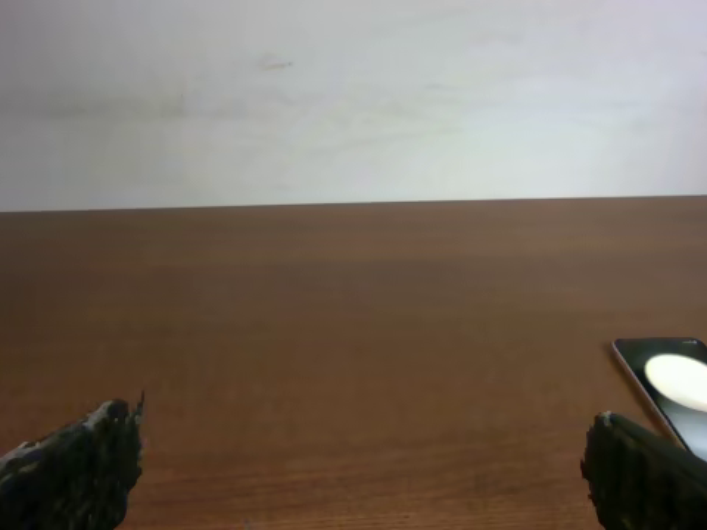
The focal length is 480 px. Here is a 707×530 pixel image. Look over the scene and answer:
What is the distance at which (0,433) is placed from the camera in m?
0.313

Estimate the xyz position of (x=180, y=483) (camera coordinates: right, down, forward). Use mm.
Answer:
(-100, 126, 279)

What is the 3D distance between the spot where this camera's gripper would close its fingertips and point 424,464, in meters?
0.213

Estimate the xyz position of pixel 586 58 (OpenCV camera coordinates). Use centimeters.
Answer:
(27.5, -24.4, 54.9)

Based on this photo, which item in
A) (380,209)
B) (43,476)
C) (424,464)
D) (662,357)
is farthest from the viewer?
(380,209)

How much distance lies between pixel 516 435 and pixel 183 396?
0.743ft

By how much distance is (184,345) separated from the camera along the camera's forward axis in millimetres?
387

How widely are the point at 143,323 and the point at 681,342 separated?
0.443 metres

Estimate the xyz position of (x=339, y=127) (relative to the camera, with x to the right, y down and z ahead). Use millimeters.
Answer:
(-16, -166, 578)

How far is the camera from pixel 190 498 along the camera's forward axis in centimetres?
27.0

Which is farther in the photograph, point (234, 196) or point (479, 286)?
point (234, 196)

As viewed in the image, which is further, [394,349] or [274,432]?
[394,349]

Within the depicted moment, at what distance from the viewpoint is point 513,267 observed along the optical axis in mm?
486

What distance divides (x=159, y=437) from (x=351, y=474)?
12.5 centimetres

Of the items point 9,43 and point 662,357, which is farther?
point 9,43

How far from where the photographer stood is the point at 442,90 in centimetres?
56.2

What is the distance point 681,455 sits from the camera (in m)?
0.076

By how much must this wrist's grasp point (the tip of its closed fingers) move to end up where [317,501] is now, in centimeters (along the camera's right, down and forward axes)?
(-2.3, 9.8, 17.2)

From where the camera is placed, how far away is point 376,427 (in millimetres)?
311

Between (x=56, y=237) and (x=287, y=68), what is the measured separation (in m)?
0.324

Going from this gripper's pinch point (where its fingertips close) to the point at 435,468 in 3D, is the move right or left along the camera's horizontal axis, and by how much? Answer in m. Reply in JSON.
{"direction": "right", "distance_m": 0.046}

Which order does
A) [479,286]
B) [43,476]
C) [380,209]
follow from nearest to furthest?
[43,476] → [479,286] → [380,209]

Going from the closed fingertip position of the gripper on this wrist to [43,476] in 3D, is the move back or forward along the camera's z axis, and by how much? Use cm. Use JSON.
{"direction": "back", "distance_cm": 2.4}

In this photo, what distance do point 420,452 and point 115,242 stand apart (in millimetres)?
416

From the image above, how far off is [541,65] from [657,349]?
0.355 metres

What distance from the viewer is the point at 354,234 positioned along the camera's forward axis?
55.2cm

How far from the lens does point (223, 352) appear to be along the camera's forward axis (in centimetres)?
37.9
